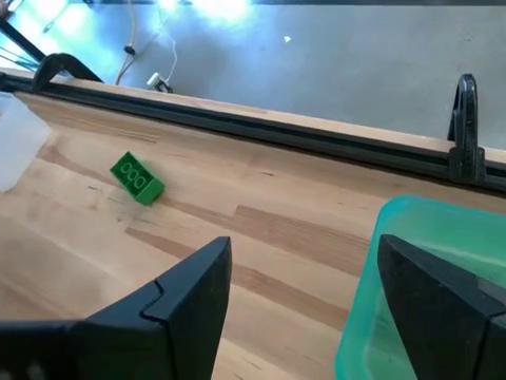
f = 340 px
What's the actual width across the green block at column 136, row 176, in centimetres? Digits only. 3.1
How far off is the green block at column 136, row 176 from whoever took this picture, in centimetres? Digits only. 37.9
